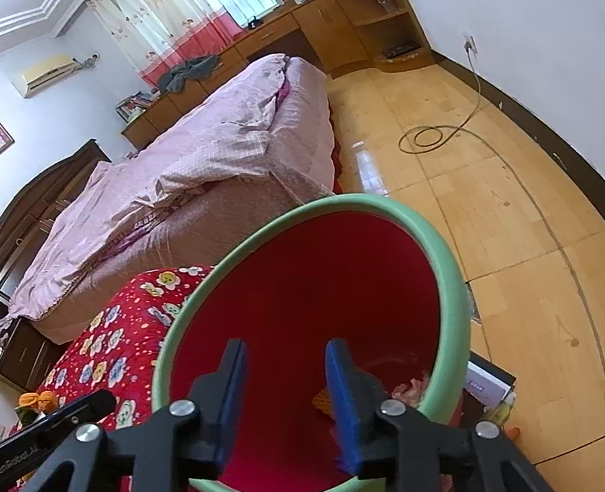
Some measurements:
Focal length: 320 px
**How far is pixel 164,98 from pixel 53,231 in centimeters? Return JSON.**
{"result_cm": 183.7}

**I need the actual distance from pixel 488,77 to pixel 511,420, not the on-screen one. Give it in centimeters. Return JSON.**
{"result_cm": 137.6}

**Out of pixel 164,98 and pixel 539,375, which one is the farther away? Return JSON.**
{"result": "pixel 164,98"}

**Pixel 53,231 is how far from the camera in centimeters? Return JSON.**
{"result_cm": 189.7}

**What distance separates pixel 257,115 from the camera in centimeters? Return JSON.**
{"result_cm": 98.5}

